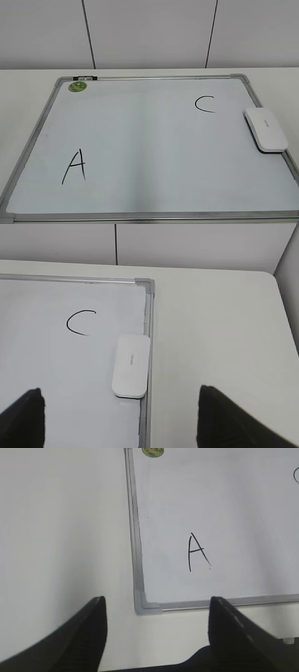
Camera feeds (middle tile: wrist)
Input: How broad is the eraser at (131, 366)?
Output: 6.3 centimetres.
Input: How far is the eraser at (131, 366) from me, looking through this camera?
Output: 55.1 centimetres.
